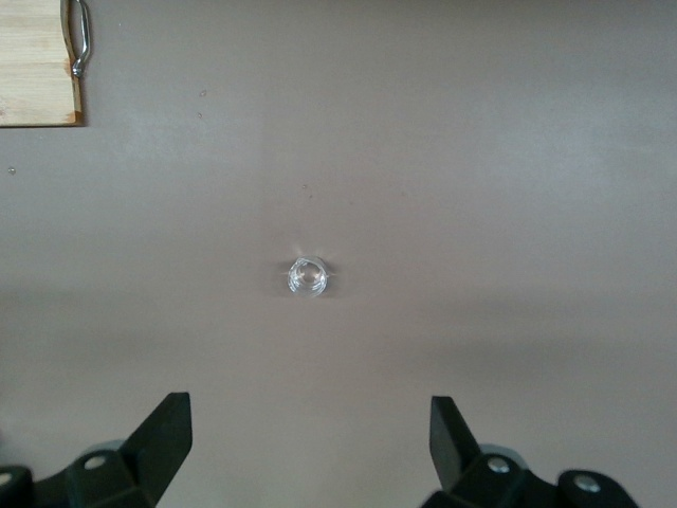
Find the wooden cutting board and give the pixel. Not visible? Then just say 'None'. (36, 64)
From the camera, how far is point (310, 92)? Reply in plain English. 53.6 centimeters from the camera.
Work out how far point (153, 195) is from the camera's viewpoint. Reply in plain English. The depth is 55.5 centimeters.
